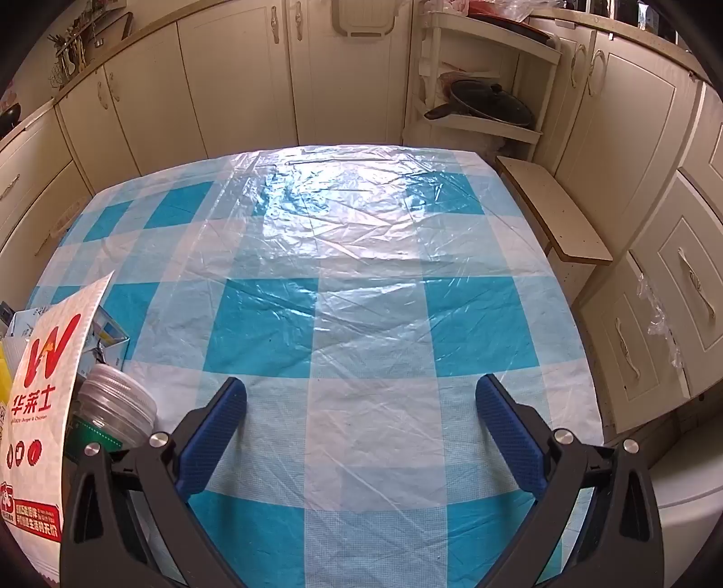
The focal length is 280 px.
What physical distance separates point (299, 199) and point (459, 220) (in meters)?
0.101

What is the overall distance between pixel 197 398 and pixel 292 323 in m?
0.053

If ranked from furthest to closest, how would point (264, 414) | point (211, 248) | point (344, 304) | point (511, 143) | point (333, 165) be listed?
1. point (511, 143)
2. point (333, 165)
3. point (211, 248)
4. point (344, 304)
5. point (264, 414)

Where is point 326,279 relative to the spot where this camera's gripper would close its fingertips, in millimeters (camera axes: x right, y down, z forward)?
(-18, -48, 1)

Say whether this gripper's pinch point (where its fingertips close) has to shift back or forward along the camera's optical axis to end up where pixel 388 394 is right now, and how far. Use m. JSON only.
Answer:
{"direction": "back", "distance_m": 0.030}

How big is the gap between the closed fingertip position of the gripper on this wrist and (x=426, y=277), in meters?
0.057

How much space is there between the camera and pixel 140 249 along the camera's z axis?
5.66 inches

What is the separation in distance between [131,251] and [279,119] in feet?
2.837

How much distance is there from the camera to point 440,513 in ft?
0.238

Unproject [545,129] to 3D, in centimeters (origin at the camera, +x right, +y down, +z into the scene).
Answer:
(53.2, -50.2, 55.3)

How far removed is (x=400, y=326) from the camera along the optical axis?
0.116m

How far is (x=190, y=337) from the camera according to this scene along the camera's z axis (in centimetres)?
11.0

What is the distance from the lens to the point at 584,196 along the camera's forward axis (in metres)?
0.478

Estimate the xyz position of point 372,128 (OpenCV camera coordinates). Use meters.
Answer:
(0.038, -0.597, 0.815)

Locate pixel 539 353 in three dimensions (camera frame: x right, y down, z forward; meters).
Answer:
(0.081, 0.023, 0.106)

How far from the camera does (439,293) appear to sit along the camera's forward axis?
126mm

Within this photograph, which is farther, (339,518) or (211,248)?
(211,248)

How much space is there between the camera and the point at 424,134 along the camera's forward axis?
652 millimetres

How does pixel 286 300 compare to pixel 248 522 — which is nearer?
pixel 248 522

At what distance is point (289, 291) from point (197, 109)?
1.030 meters

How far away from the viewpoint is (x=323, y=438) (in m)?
0.089

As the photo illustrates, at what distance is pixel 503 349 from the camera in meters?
0.109

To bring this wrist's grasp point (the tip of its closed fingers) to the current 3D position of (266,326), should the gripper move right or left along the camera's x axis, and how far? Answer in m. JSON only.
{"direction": "left", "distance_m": 0.042}

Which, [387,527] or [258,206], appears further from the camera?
[258,206]

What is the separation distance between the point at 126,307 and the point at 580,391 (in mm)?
240

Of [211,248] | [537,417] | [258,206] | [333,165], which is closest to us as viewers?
[537,417]

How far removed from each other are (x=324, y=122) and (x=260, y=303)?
0.908 m
